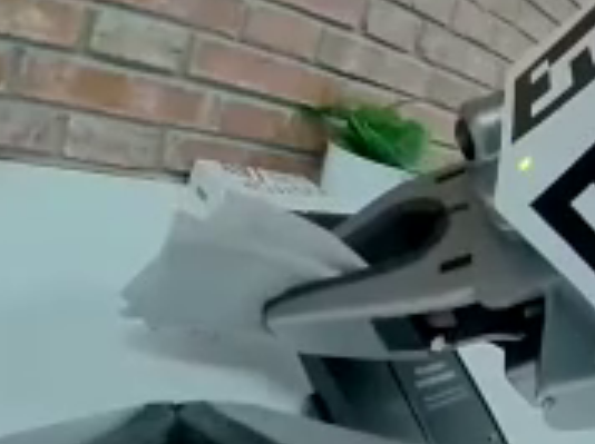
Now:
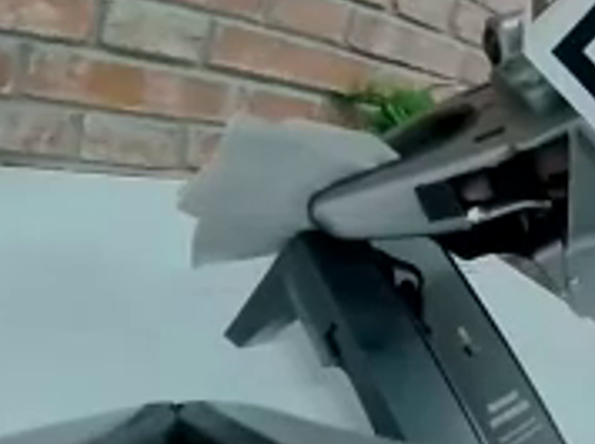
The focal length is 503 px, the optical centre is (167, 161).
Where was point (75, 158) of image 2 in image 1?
[59, 155]
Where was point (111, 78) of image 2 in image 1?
[96, 83]
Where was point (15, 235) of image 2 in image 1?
[1, 218]
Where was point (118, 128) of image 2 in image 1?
[100, 129]
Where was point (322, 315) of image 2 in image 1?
moved
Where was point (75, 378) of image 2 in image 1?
[49, 335]
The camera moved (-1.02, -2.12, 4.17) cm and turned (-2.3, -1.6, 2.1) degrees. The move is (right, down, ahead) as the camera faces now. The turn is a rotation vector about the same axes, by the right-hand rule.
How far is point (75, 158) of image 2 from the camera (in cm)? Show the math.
Match in image 1: (59, 155)
Lens distortion: small
With the camera's turn undone = (59, 155) rotated by (2.3, 1.6, -2.1) degrees = (73, 139)
Shift in y = 139 − 158 = -19 px
Pixels from centre = 139 − 161 = -22 px
Depth = (focal length × move down − pixels from centre × move ahead) / shift = (503 × (-2.12) − (-22) × 4.17) / (-19) = (-1066.36 − (-91.74)) / (-19) = -974.62 / (-19) = 51.3 cm
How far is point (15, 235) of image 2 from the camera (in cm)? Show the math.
Match in image 1: (1, 218)
Lens distortion: small
With the camera's turn undone = (1, 218) rotated by (2.3, 1.6, -2.1) degrees = (19, 203)
Shift in y = 203 − 235 = -32 px
Pixels from centre = 203 − 161 = 42 px
Depth = (focal length × move down − pixels from centre × move ahead) / shift = (503 × (-2.12) − 42 × 4.17) / (-32) = (-1066.36 − 175.14) / (-32) = -1241.5 / (-32) = 38.8 cm
